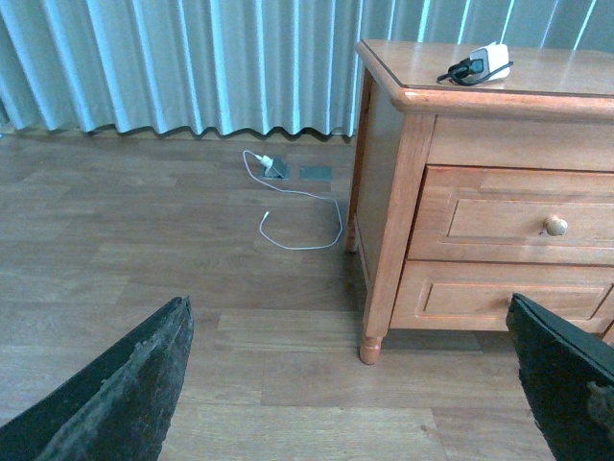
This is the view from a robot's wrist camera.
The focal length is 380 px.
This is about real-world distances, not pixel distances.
I'd like to know the distance between point (414, 108) and point (448, 161).
=> 9.1 cm
how far between point (235, 407) and point (156, 200)
=> 79.1 cm
distance camera point (260, 327)
=> 79.8 cm
Which of point (152, 62) and point (156, 200) is the camera farther from?
=> point (152, 62)
Is it the case that point (235, 407) lies farther from the camera than point (448, 161)?
=> yes
